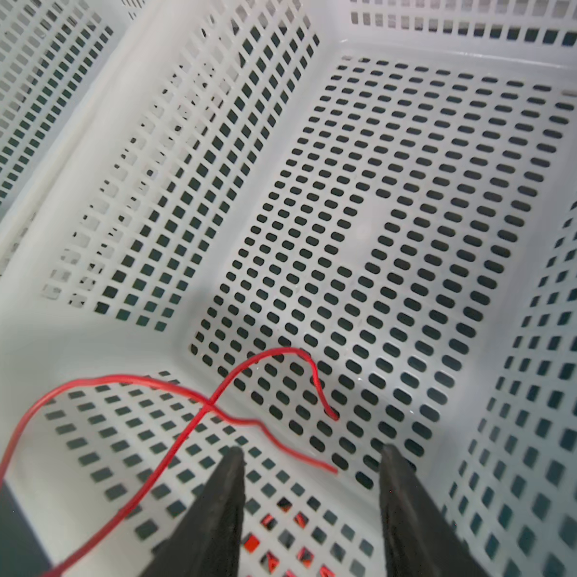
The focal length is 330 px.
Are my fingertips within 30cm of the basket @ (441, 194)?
Yes
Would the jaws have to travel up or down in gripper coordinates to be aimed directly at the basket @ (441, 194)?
Up
